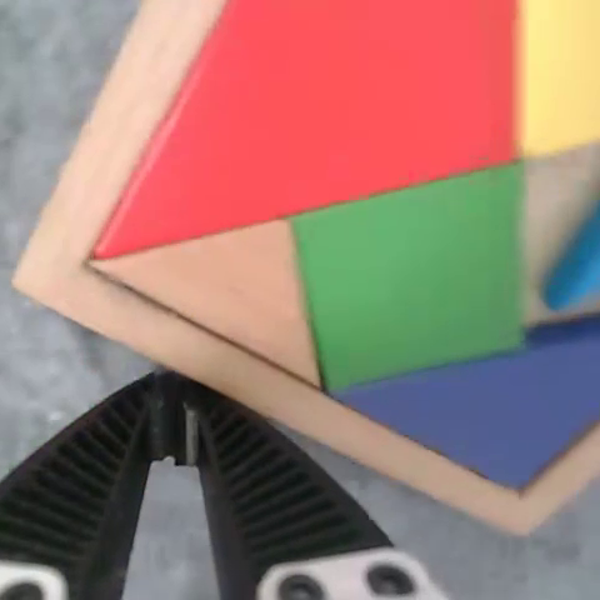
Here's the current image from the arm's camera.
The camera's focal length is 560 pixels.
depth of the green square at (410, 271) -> 11.3 cm
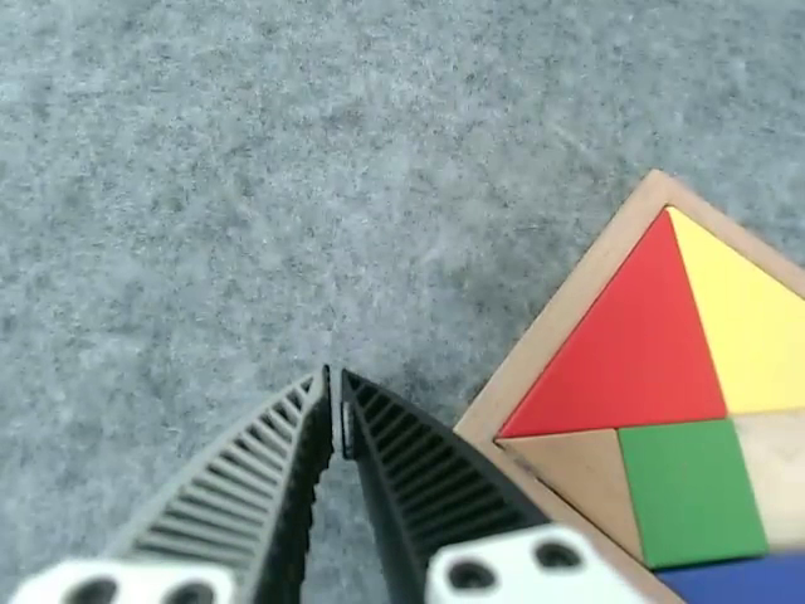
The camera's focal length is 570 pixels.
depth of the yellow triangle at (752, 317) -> 17.1 cm
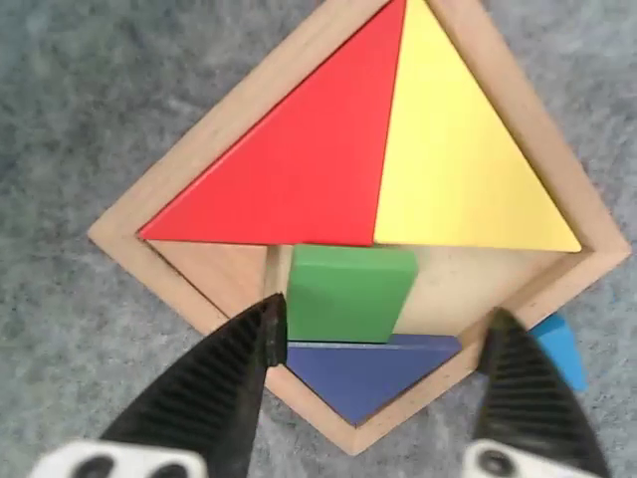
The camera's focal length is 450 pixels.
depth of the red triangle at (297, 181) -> 13.1 cm
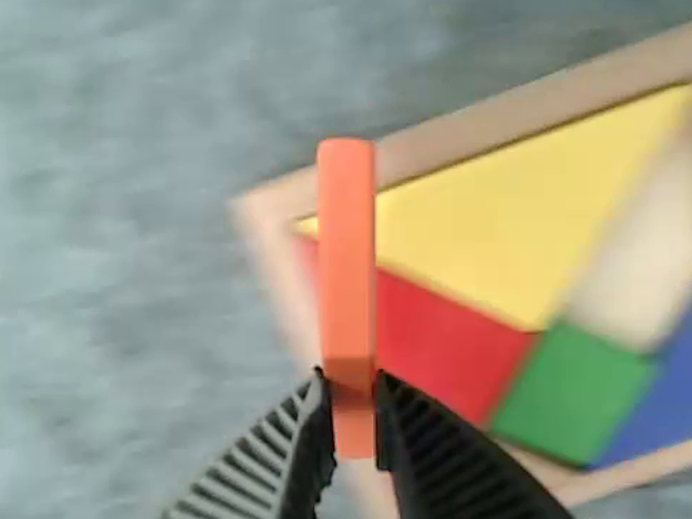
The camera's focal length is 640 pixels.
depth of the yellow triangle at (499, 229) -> 16.8 cm
